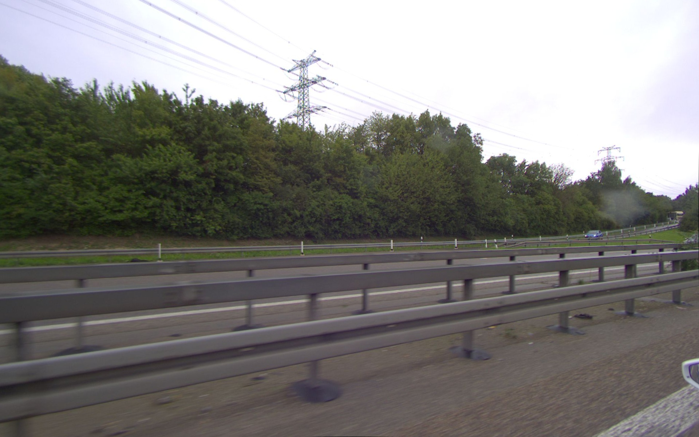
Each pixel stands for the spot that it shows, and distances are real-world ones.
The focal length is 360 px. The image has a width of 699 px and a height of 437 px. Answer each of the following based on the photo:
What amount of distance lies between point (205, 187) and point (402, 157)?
23.4m

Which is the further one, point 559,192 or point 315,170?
point 559,192

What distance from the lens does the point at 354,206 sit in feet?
122

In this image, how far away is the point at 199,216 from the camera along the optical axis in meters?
28.3

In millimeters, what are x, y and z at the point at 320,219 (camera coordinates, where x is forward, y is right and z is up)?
(35880, -3206, 182)

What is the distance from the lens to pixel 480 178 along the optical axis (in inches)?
1875

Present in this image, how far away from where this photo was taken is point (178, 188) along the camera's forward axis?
27321 mm

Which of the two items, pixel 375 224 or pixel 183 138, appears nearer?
pixel 183 138

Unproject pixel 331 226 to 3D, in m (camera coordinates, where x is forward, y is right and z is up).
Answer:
(36.51, -2.09, -0.55)

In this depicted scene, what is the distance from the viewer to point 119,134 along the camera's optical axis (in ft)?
82.9

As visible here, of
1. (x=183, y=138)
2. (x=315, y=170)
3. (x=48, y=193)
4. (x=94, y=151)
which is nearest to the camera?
(x=48, y=193)

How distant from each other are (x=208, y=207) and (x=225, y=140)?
567cm

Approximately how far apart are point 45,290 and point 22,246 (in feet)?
59.2

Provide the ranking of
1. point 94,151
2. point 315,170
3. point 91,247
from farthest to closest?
1. point 315,170
2. point 94,151
3. point 91,247

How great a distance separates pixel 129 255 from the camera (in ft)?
73.4

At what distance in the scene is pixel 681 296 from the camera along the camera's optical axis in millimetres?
7547

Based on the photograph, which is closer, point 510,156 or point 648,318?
point 648,318

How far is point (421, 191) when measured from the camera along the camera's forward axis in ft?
150

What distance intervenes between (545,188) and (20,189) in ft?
246

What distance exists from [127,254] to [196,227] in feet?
17.2

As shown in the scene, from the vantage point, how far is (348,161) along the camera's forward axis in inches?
1606

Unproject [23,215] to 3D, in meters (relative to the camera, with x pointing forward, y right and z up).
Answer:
(21.86, -20.05, 0.32)

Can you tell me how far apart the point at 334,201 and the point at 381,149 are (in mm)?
20712
